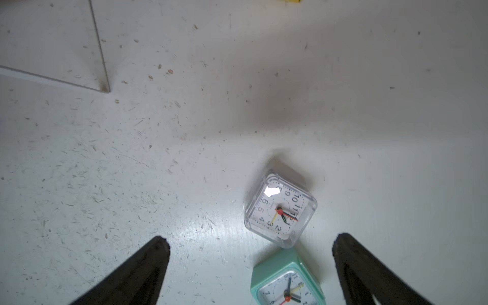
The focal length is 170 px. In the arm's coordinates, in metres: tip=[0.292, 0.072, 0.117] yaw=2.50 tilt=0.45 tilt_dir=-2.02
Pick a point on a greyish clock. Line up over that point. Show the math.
Greyish clock: at (281, 208)
Where the gripper would land: (256, 199)
Error right in the picture: about 0.026 m
Error up in the picture: about -0.009 m
Picture right, in the arm's axes = (cos(yaw), sin(yaw)) = (cos(2.50), sin(2.50)) = (-0.801, 0.598)
Picture up, in the arm's axes = (-sin(yaw), cos(yaw)) = (-0.598, -0.801)
Move = error right * picture right + error up * picture up = 0.026 * (-0.801, 0.598) + (-0.009) * (-0.598, -0.801) = (-0.015, 0.023) m
New position = tip + move = (0.292, 0.072) + (-0.015, 0.023) = (0.277, 0.095) m
Length of the move = sqrt((-0.015)^2 + 0.023^2) = 0.027 m
Already lined up (within 0.02 m)? 0.027 >= 0.02, so no
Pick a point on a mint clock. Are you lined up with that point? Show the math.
Mint clock: at (288, 280)
Where the gripper would land: (256, 199)
Error right in the picture: about 0.034 m
Error up in the picture: about -0.086 m
Picture right, in the arm's axes = (cos(yaw), sin(yaw)) = (cos(2.50), sin(2.50)) = (-0.801, 0.598)
Picture up, in the arm's axes = (-sin(yaw), cos(yaw)) = (-0.598, -0.801)
Move = error right * picture right + error up * picture up = 0.034 * (-0.801, 0.598) + (-0.086) * (-0.598, -0.801) = (0.024, 0.089) m
New position = tip + move = (0.292, 0.072) + (0.024, 0.089) = (0.316, 0.161) m
Length of the move = sqrt(0.024^2 + 0.089^2) = 0.092 m
Lined up (within 0.02 m)? 0.092 >= 0.02, so no
